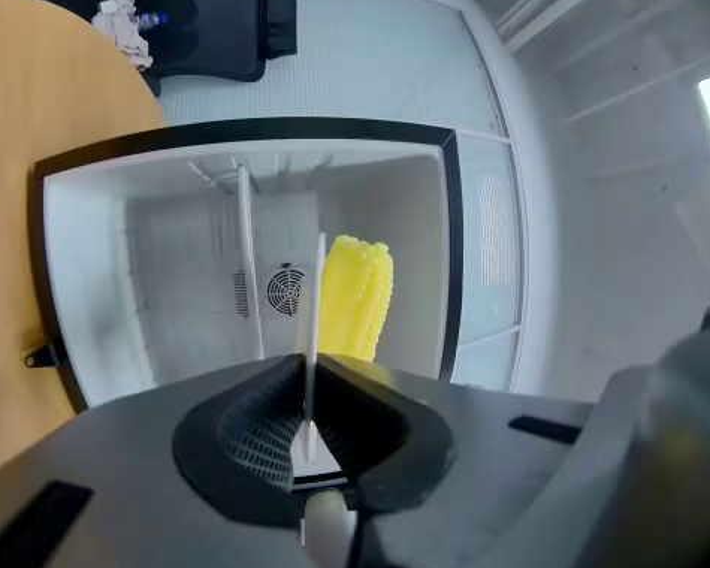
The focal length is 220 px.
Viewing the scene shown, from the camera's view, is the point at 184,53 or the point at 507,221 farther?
the point at 507,221

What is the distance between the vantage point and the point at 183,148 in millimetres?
127

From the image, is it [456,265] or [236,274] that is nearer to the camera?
[456,265]

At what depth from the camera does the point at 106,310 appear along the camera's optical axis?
0.597 ft

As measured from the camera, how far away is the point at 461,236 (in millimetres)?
222

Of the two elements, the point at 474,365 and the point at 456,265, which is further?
the point at 474,365

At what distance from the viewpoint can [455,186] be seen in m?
0.208

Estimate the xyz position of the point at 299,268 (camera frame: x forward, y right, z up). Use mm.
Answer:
(375, -93, 26)

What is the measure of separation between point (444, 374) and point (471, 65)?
1.667 metres

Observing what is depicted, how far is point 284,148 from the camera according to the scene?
15.8cm

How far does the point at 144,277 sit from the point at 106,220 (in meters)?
0.119

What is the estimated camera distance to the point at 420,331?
272mm

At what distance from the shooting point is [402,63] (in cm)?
82.1

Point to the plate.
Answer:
(311, 292)

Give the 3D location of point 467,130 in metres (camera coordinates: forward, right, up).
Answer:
(0.986, 0.619, 0.758)

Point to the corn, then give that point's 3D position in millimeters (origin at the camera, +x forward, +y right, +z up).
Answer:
[359, 299], at (125, 3, -9)

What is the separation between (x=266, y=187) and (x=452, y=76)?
135.4 cm

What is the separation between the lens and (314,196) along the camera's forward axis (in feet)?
1.155

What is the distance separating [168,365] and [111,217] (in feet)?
0.925
